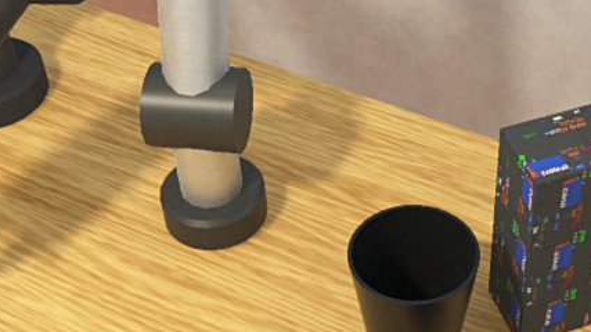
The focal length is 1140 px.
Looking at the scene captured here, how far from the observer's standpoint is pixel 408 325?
769mm

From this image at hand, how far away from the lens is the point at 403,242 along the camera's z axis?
2.720 ft

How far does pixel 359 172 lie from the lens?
0.988 m

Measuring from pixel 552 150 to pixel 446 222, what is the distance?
0.333ft

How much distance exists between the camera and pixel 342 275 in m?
0.906

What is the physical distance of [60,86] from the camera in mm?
1101

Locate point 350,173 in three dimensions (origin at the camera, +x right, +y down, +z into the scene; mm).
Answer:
(48, 7, 988)

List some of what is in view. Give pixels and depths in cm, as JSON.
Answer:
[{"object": "cup", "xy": [413, 271], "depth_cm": 84.6}, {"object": "box", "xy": [566, 219], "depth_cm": 75.7}]

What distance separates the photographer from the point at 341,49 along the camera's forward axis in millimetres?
1516

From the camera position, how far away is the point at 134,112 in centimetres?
106.6

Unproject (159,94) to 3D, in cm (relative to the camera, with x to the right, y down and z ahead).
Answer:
(-10.1, -5.3, 85.2)

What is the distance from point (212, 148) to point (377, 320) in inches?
7.40

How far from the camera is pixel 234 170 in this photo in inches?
35.87
